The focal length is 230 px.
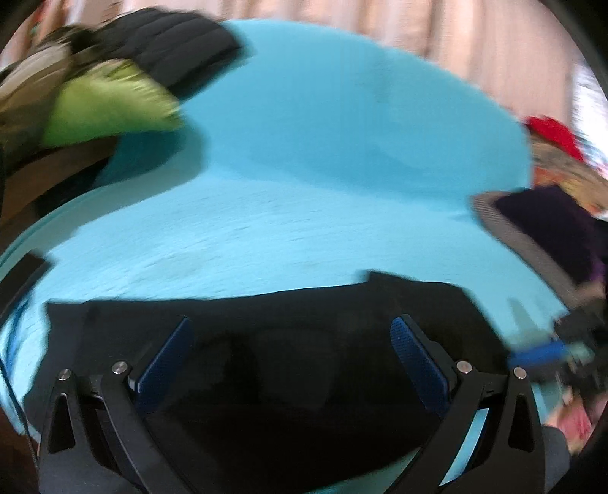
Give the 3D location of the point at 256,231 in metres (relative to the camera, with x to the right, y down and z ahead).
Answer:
(-0.051, -0.024, 0.333)

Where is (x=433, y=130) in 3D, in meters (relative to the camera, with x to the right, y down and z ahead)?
(0.407, -0.344, 0.528)

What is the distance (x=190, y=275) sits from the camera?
0.231 meters

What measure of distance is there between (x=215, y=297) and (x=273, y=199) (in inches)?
10.85

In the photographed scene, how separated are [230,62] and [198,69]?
83mm

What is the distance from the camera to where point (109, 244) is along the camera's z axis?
0.247m

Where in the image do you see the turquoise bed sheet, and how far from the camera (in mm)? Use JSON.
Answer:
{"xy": [323, 152], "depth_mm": 543}

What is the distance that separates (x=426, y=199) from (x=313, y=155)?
1.166 ft

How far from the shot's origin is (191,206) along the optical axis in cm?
37.6

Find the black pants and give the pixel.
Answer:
[266, 331]

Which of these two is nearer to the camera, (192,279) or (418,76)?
(192,279)

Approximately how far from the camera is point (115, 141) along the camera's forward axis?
1.401 feet

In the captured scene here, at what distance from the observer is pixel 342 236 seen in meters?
0.362

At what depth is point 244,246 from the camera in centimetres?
29.6

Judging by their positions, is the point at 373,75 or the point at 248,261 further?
the point at 373,75

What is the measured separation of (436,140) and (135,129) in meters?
0.766

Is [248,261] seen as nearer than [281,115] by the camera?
Yes

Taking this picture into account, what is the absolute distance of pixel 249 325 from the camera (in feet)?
0.592

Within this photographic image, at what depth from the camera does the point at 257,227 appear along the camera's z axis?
344 mm
